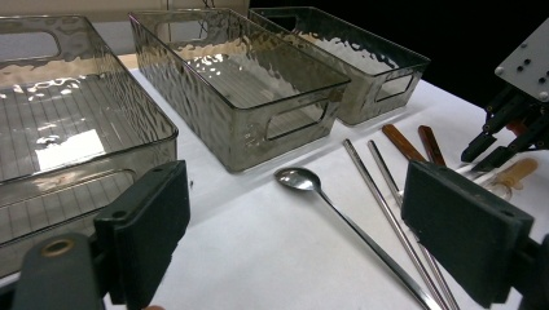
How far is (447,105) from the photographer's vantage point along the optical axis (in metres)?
0.48

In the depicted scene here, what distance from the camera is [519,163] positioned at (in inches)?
13.54

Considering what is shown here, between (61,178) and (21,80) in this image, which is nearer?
(61,178)

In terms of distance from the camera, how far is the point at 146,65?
369mm

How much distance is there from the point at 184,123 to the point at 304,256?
0.667ft

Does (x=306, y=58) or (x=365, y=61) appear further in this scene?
(x=365, y=61)

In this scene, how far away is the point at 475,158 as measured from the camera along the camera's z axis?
0.34 metres

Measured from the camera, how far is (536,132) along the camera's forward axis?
0.932 ft

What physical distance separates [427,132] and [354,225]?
0.22 m

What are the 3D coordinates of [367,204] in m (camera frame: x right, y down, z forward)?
(0.093, 0.050, 0.276)

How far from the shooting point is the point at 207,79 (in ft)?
1.36

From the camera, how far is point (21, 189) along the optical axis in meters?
0.15

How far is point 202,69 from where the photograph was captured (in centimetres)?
43.6

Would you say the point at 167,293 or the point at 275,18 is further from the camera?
the point at 275,18

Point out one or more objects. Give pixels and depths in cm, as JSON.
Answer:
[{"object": "metal spoon", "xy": [304, 181], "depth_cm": 27.1}]

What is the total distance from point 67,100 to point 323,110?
29.4cm

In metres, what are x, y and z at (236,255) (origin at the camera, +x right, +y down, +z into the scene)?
(-0.028, 0.077, 0.213)

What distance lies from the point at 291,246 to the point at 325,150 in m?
0.14
